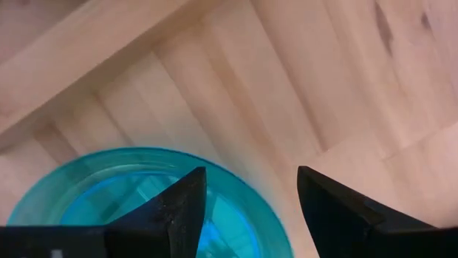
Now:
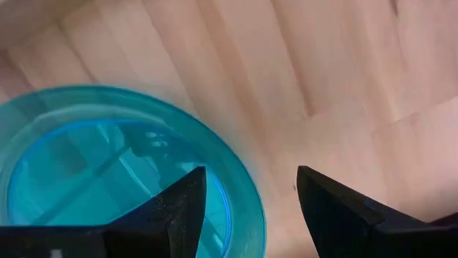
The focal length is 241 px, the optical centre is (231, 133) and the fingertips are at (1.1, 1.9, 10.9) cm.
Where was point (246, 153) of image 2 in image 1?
[270, 192]
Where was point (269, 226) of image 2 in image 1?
[297, 257]
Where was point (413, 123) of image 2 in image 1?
[422, 148]
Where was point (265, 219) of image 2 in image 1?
[292, 251]
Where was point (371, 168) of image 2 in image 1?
[388, 194]
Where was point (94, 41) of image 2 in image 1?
[125, 104]
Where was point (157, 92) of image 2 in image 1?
[182, 144]
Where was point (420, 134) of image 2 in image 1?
[431, 158]
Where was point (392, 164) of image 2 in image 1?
[408, 188]
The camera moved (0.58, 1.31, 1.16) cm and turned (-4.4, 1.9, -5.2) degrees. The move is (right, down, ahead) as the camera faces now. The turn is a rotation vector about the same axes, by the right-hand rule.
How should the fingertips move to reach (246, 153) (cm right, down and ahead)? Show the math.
Same point in image 1: (270, 192)
Lens distortion: small
Corrected for the turn = (270, 192) rotated by (4.4, -1.9, 5.2) degrees = (257, 175)
Parallax in y = 175 - 153 = 22 px
Pixels from centre = 175 - 133 = 42 px
Depth = (focal length * move down - pixels from centre * move ahead) / parallax = (241 * 1.31 - 42 * 1.16) / 22 = (315.71 - 48.72) / 22 = 266.99 / 22 = 12.1 cm
Right of the camera = (x - centre x) * depth / focal length = (246 - 231) * 12.1 / 241 = 0.8 cm
Down from the camera = (y - centre y) * depth / focal length = (153 - 133) * 12.1 / 241 = 1.0 cm
Offset = (right, down, depth) - fingertips = (0.8, 1.0, 12.1) - (1.1, 1.9, 10.9) = (-0.3, -0.9, 1.2) cm
If I closed now, would that point be between the fingertips? maybe
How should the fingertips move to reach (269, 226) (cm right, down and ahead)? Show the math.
Same point in image 1: (297, 257)
Lens distortion: small, but the parallax is too slight for a reliable depth
Estimated depth: about 14.5 cm
Right of the camera = (x - centre x) * depth / focal length = (269 - 231) * 14.5 / 241 = 2.3 cm
Down from the camera = (y - centre y) * depth / focal length = (226 - 133) * 14.5 / 241 = 5.6 cm
Offset = (right, down, depth) - fingertips = (2.3, 5.6, 14.5) - (1.1, 1.9, 10.9) = (1.2, 3.7, 3.6) cm
If I closed now, would that point be between the fingertips? no
